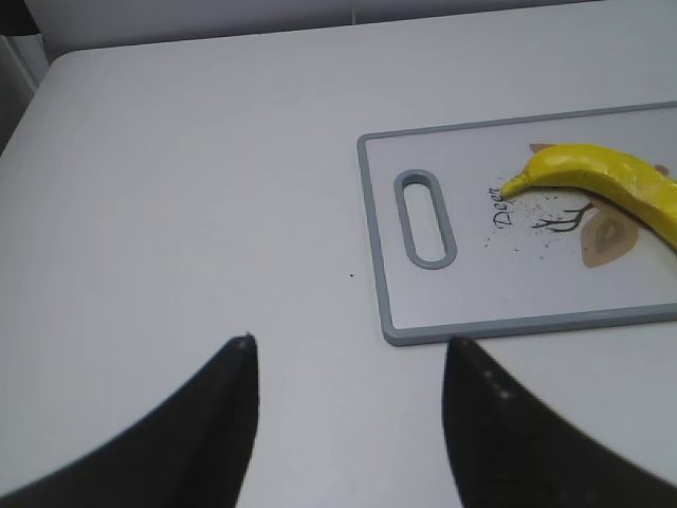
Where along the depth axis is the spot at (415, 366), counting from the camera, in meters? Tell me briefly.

The depth of the spot at (415, 366) is 0.360 meters.

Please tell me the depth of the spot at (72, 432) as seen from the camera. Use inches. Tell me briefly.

The spot at (72, 432) is at a depth of 13.6 inches.

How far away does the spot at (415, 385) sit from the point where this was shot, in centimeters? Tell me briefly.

Looking through the camera, the spot at (415, 385) is about 35.1 centimeters away.

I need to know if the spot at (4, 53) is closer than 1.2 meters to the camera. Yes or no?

Yes.

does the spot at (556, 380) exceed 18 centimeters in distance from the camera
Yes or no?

Yes.

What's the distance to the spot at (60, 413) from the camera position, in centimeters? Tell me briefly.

From the lens, the spot at (60, 413) is about 35.5 centimeters away.

